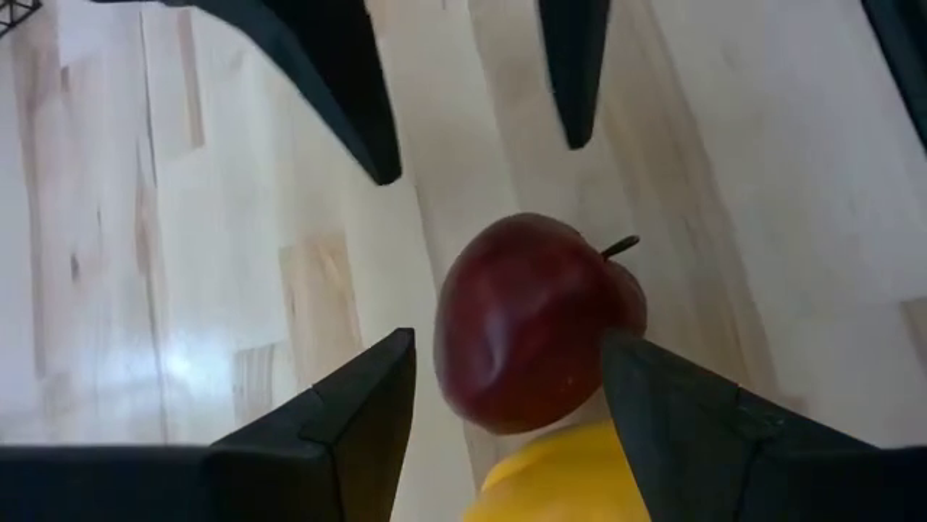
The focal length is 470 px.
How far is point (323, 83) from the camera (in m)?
0.134
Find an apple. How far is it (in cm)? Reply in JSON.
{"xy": [539, 292], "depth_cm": 13.8}
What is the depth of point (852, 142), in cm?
16.7
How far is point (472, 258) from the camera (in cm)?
15.5
